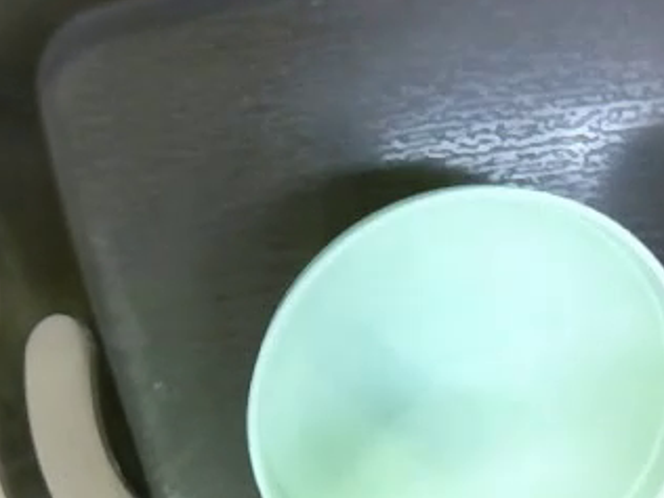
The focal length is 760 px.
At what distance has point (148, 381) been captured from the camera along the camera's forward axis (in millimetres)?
226

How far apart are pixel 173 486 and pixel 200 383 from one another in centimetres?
3.7

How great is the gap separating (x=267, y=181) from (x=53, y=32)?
0.247 ft

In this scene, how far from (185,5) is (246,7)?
0.017 m

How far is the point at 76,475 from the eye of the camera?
0.750 feet

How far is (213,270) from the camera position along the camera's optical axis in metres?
0.223

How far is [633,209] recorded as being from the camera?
24.1 centimetres

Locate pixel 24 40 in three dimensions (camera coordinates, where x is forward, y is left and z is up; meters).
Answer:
(0.198, 0.085, 0.061)

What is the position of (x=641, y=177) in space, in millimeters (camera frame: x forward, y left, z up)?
(239, -102, 26)

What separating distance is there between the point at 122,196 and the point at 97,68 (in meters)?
0.038

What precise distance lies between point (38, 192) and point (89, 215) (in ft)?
0.054

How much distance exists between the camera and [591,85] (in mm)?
230

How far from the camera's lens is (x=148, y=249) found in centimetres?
21.8

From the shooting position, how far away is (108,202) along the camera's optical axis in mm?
213

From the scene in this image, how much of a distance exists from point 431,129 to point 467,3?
0.131 feet

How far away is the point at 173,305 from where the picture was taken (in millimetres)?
223

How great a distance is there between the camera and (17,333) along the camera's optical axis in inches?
8.54

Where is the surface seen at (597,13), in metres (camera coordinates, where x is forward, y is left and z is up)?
(0.225, -0.083, 0.076)
